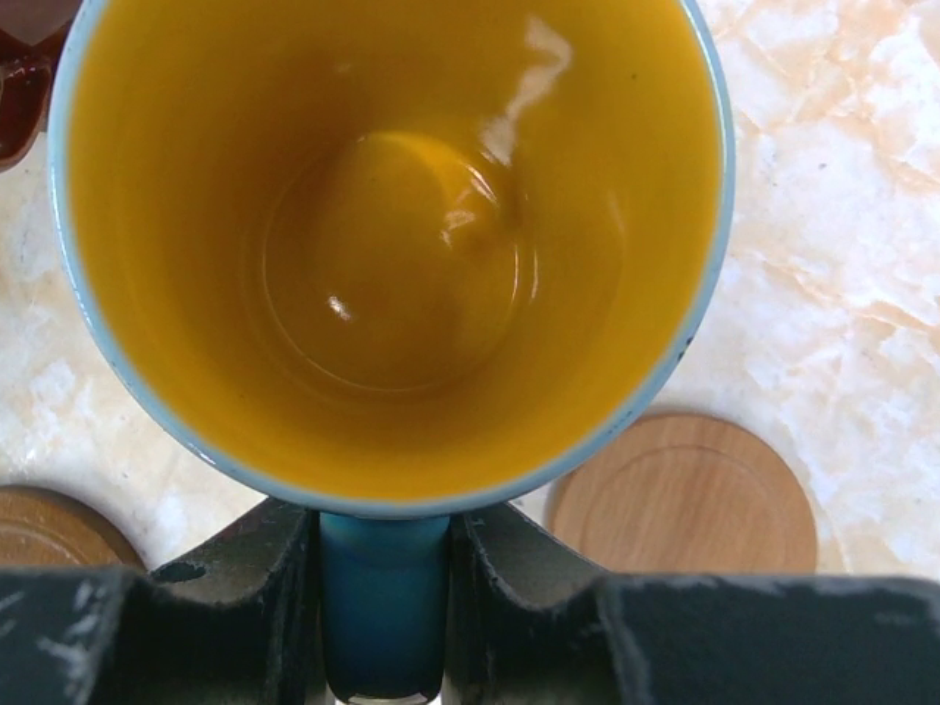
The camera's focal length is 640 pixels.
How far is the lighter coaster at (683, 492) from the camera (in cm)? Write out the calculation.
Real size ≈ 8.4 cm
Edges: (551, 492), (804, 492)
Size in the image = 804 - 551 = 253 px
Distance from the camera = focal length · real size / size in the image = 640 · 8.4 / 253 = 21.2 cm
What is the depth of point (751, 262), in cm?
21.9
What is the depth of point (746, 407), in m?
0.219
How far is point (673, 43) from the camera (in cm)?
8.4
